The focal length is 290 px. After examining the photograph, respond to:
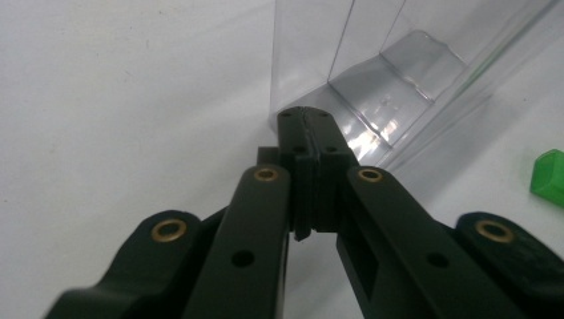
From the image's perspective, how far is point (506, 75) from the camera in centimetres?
17.5

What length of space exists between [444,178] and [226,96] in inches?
4.60

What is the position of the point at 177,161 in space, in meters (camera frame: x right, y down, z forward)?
(-0.048, 0.001, 0.132)

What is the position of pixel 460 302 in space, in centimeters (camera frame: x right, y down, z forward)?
(2.9, 2.3, 4.6)

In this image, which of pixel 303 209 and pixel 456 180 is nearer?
pixel 303 209

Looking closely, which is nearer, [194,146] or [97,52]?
[194,146]

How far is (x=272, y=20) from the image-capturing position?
0.595 feet

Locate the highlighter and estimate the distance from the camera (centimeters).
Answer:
(548, 177), 13.4 centimeters

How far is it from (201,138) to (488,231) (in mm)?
116

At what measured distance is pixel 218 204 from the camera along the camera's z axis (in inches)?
4.91

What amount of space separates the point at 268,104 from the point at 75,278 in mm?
111

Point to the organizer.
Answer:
[391,73]

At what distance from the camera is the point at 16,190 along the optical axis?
11.9cm

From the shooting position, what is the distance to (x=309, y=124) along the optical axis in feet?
0.35

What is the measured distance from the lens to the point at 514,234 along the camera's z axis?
0.06m

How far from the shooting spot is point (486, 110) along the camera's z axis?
0.16 meters

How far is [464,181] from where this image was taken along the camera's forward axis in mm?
140

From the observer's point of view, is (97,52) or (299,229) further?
(97,52)

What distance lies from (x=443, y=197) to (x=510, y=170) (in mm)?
42
